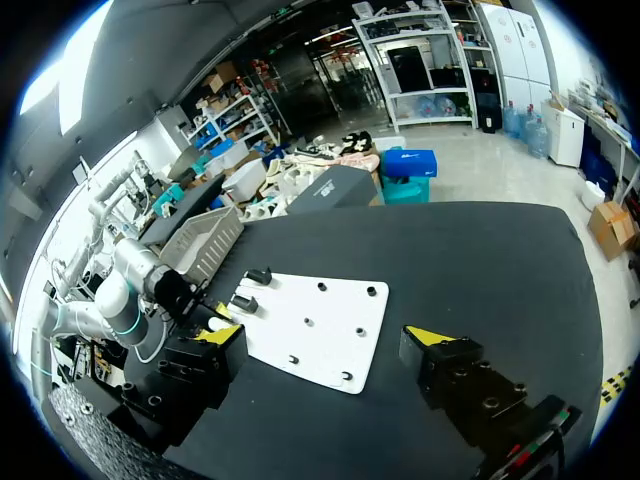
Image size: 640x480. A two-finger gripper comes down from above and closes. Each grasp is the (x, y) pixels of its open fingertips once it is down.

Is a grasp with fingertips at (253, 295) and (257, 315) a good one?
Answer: Yes

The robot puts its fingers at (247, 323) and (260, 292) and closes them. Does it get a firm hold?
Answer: Yes

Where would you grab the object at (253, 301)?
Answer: [[243, 295], [255, 316]]

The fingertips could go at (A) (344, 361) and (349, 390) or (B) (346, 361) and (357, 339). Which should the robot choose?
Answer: A

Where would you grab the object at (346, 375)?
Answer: [[347, 363], [347, 387]]

